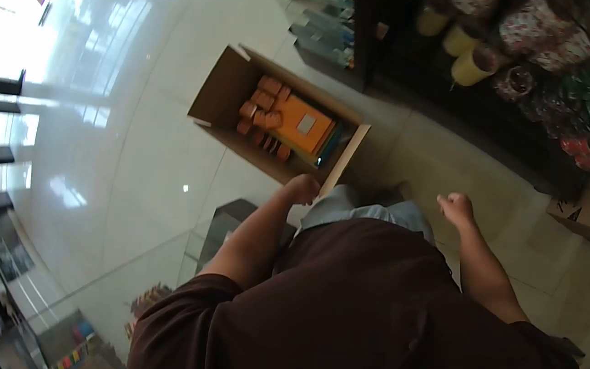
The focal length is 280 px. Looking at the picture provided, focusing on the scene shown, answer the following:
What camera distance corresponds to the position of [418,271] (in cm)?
29.2

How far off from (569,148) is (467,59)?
0.52 metres

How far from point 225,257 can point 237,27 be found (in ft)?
4.66

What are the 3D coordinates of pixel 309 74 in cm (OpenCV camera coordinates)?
(5.7, -54.0, 130.2)

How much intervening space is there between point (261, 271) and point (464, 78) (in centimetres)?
75.3

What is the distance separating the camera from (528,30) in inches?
13.60

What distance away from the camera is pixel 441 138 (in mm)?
1288

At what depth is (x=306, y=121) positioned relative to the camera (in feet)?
4.17

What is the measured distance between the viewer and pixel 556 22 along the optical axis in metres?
0.26

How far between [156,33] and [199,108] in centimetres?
144.6

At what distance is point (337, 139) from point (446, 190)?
0.63 meters

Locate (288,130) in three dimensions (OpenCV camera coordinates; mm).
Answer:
(-34, -251, 1297)

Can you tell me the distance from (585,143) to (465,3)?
2.006 feet

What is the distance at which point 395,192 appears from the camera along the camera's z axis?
4.142 feet

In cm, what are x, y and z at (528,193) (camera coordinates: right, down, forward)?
(126.1, 6.9, 113.5)

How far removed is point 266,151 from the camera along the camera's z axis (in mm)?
1405

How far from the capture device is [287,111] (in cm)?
128.1

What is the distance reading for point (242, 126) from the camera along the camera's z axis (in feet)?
4.42
